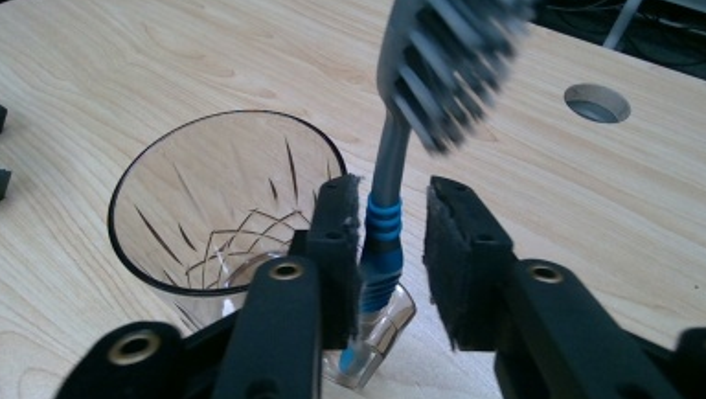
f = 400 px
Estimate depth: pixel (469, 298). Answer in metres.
0.077 m
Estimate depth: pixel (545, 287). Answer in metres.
0.066 m
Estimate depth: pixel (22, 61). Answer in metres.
0.356 m
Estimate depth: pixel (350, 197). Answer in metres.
0.094 m
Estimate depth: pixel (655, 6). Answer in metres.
1.646 m
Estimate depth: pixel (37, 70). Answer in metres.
0.347 m
